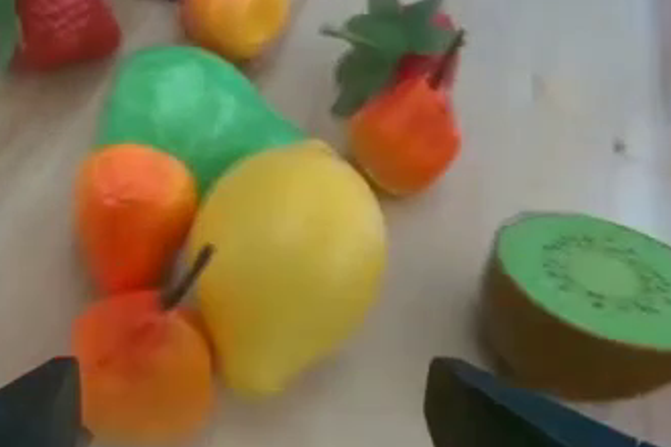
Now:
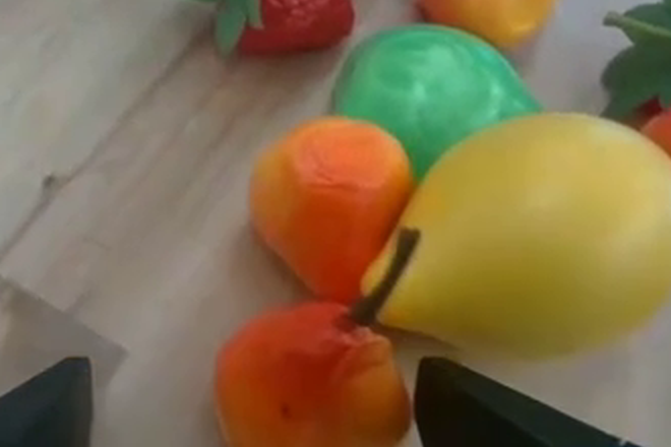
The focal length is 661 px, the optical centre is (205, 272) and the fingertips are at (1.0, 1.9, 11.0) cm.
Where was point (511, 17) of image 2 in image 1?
[245, 32]
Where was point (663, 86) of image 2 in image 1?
[369, 83]
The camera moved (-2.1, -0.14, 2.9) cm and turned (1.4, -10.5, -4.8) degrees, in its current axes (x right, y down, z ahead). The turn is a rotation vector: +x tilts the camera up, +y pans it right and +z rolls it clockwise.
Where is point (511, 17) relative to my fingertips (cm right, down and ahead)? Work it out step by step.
Same point in image 1: (245, 32)
Lens distortion: small
Without the rotation = (245, 32) rotated by (-1.4, 10.5, 4.8) degrees = (388, 52)
Parallax in x = 388 - 511 = -123 px
Pixels from centre = 388 - 205 = 183 px
Depth = (focal length * move right - pixels from centre * move ahead) / parallax = (661 * (-2.1) - 183 * 2.9) / (-123) = (-1388.1 - 530.7) / (-123) = -1918.8 / (-123) = 15.6 cm
Right of the camera = (x - centre x) * depth / focal length = (511 - 205) * 15.6 / 661 = 7.2 cm
Down from the camera = (y - centre y) * depth / focal length = (17 - 272) * 15.6 / 661 = -6.0 cm
From the fingertips = (right, down, depth) - fingertips = (7.2, -6.0, 15.6) - (1.0, 1.9, 11.0) = (6.2, -7.9, 4.6) cm
Between the fingers? no
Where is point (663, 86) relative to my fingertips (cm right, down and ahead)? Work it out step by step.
Same point in image 1: (369, 83)
Lens distortion: small
Without the rotation = (369, 83) rotated by (-1.4, 10.5, 4.8) degrees = (520, 109)
Parallax in x = 520 - 663 = -143 px
Pixels from centre = 520 - 205 = 315 px
Depth = (focal length * move right - pixels from centre * move ahead) / parallax = (661 * (-2.1) - 315 * 2.9) / (-143) = (-1388.1 - 913.5) / (-143) = -2301.6 / (-143) = 16.1 cm
Right of the camera: about 11.3 cm
Down from the camera: about -4.6 cm
From the fingertips = (right, down, depth) - fingertips = (11.3, -4.6, 16.1) - (1.0, 1.9, 11.0) = (10.3, -6.5, 5.1) cm
Between the fingers? no
